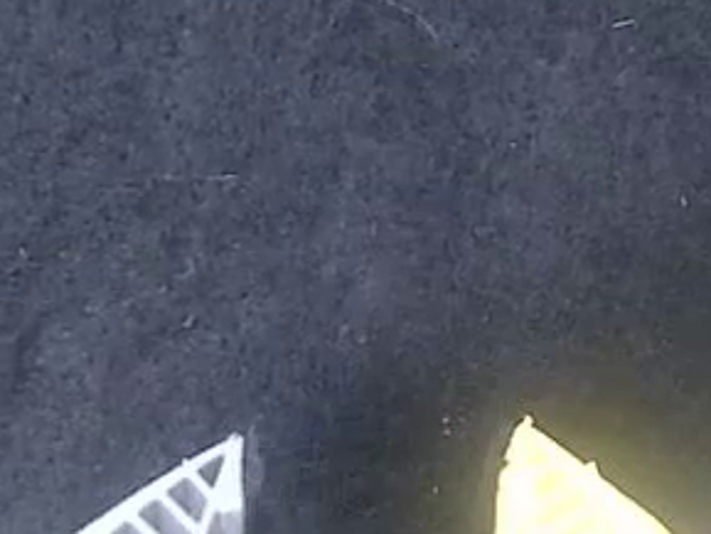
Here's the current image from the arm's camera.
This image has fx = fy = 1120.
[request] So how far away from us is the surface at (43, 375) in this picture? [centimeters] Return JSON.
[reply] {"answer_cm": 14.7}
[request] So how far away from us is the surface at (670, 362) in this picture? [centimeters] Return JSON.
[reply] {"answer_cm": 15.4}
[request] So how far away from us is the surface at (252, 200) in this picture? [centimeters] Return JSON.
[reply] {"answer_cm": 15.2}
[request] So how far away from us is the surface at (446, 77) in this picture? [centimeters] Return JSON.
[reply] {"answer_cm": 15.6}
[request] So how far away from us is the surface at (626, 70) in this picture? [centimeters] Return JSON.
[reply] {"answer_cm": 15.8}
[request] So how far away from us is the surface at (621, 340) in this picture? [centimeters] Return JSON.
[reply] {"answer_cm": 15.4}
